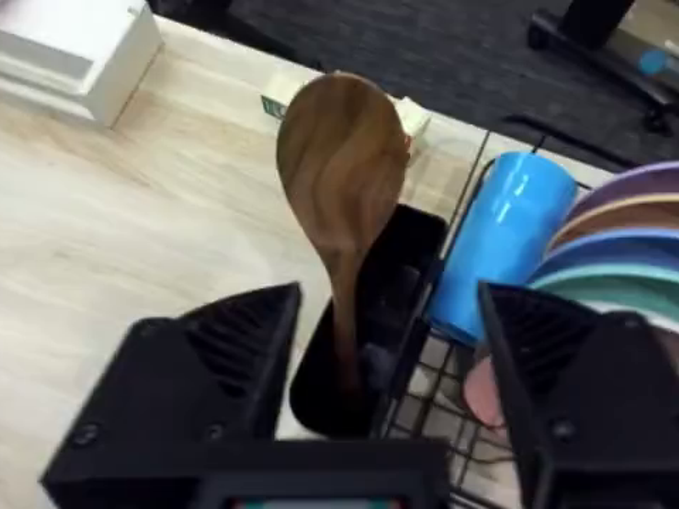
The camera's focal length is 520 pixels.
### Any idea how far the rack @ 447,382 is from the point at 671,103?
around 138.0 cm

### Any idea how far the point at 64,403 is from the point at 442,86?
around 141.1 cm

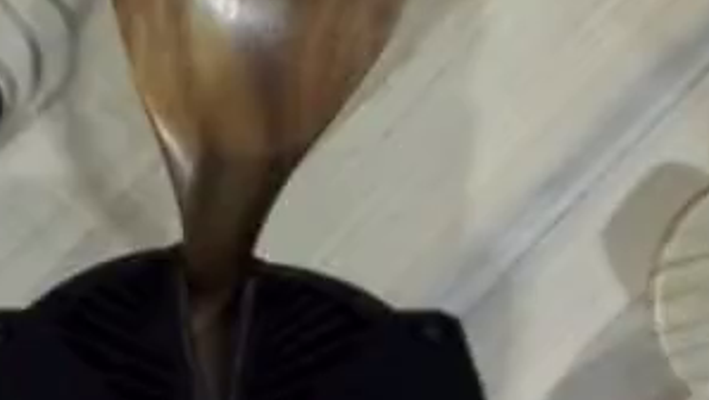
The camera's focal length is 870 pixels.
### Any idea how far the point at 274,251 is from the point at 127,248?
around 6.0 cm

### Any idea how far the point at 519,239 is from the point at 522,363?
around 5.2 cm

